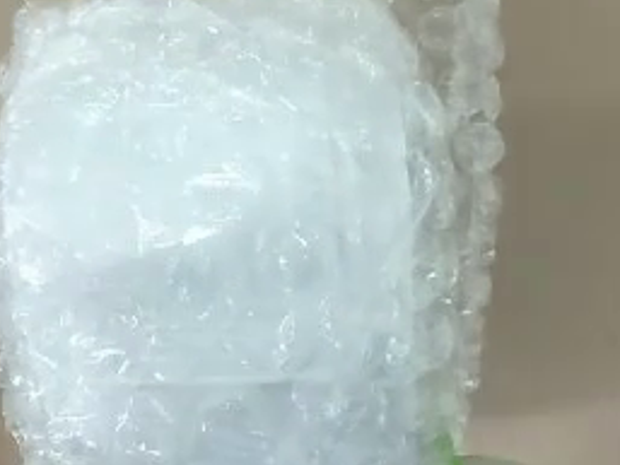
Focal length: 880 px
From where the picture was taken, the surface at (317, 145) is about 97 millimeters away.
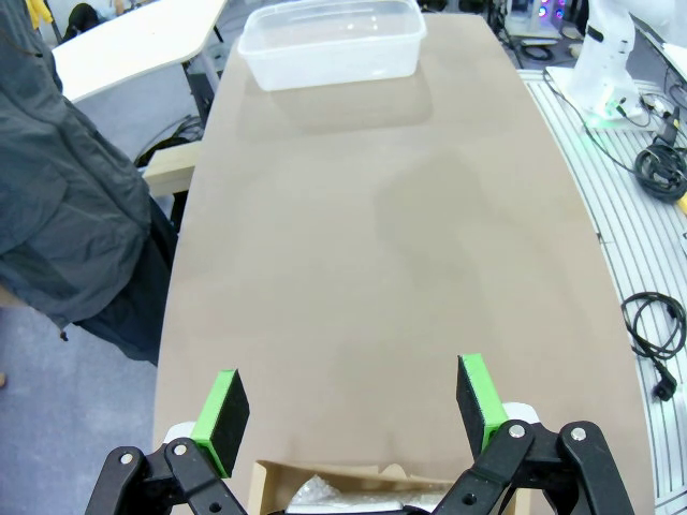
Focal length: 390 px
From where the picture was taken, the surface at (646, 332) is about 520 millimeters away.
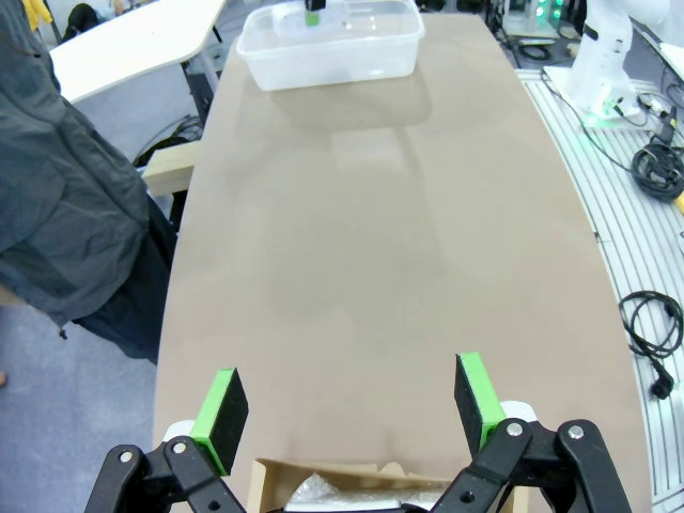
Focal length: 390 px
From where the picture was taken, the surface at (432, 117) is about 602 millimeters away.
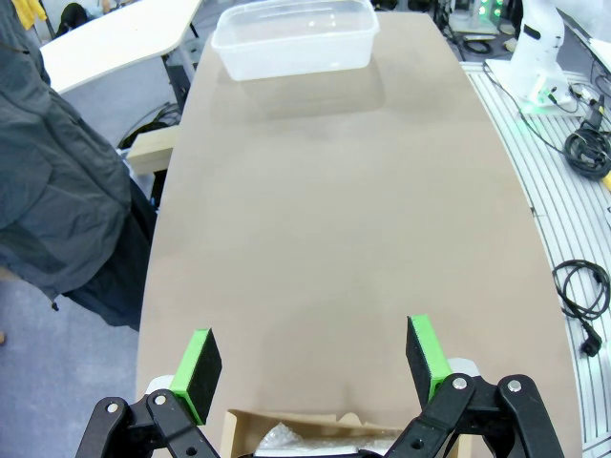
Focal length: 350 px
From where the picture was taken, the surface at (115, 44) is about 919 millimeters away.
